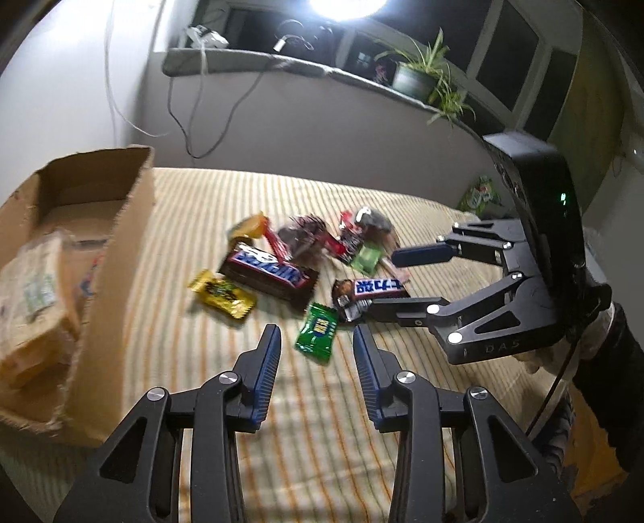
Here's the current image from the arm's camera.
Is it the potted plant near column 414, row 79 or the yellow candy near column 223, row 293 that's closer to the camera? The yellow candy.
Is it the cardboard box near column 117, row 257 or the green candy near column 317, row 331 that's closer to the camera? The cardboard box.
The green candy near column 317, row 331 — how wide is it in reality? 2.4 cm.
